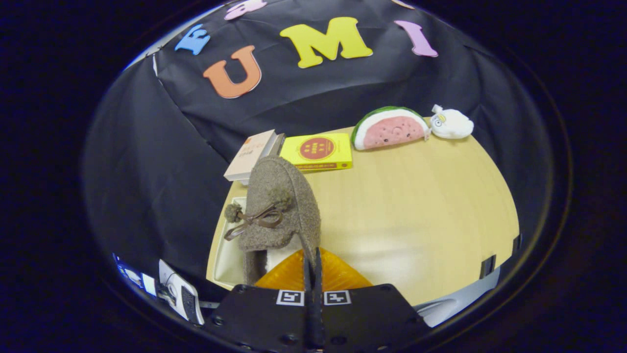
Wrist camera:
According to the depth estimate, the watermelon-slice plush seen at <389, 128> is 48 centimeters from the camera.
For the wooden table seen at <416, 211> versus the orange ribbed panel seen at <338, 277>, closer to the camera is the orange ribbed panel.
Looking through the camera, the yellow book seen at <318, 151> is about 56 centimeters away.
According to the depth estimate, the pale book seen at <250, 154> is 59 centimeters from the camera.
